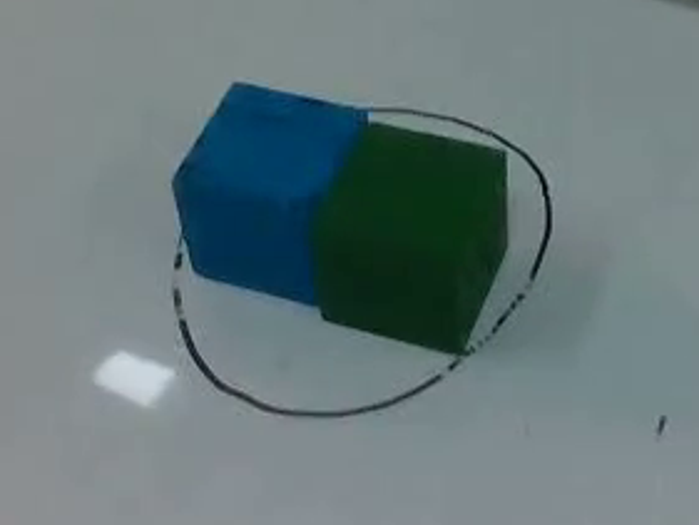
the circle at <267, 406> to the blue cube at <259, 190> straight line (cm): 6.7
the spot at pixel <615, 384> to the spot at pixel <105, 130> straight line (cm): 21.7
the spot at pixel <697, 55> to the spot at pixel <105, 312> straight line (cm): 24.3
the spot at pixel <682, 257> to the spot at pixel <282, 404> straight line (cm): 14.3
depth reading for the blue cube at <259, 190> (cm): 47.2
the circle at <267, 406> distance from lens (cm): 47.6
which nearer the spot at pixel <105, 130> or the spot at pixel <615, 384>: spot at pixel <615, 384>
